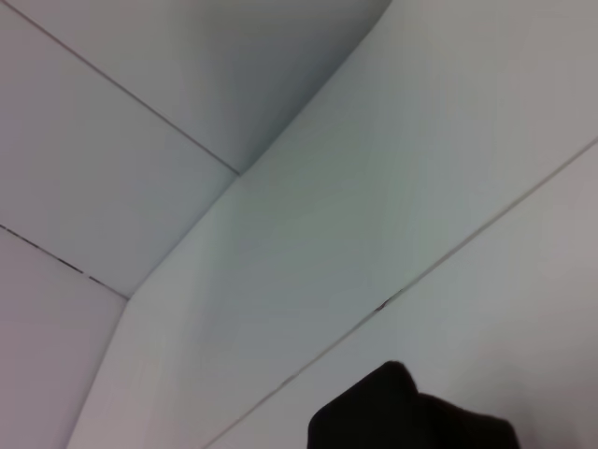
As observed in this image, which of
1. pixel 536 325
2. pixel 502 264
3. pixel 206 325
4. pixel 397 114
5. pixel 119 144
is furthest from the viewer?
pixel 119 144

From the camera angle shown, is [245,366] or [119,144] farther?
[119,144]

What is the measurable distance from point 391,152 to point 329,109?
28.4cm

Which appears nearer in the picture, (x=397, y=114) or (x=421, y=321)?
(x=421, y=321)

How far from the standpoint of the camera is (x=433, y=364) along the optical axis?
33.7 cm

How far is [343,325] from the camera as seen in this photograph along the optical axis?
1.459ft

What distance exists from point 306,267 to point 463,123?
0.674 feet

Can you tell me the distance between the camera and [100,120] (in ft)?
3.26

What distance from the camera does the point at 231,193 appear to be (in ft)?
3.37

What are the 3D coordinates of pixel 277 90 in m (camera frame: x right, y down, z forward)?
(-0.046, -0.229, 0.955)

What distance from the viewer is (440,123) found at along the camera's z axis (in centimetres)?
51.4

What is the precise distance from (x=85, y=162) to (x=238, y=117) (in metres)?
0.30

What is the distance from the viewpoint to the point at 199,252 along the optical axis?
0.98m

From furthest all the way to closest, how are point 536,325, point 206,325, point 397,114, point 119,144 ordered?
point 119,144, point 206,325, point 397,114, point 536,325

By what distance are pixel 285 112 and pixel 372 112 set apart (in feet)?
1.07

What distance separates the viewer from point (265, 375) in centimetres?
50.5

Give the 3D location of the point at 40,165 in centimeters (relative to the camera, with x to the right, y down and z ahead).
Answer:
(-48.3, -11.2, 104.6)

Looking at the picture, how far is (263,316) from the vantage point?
1.934 feet

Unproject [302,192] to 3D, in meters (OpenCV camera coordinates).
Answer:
(-0.003, -0.043, 0.719)

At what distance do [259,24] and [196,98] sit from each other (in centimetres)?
16.8

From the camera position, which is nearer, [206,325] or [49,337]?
[206,325]

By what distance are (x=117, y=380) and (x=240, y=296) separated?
37.7 cm

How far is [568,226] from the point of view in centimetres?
31.3
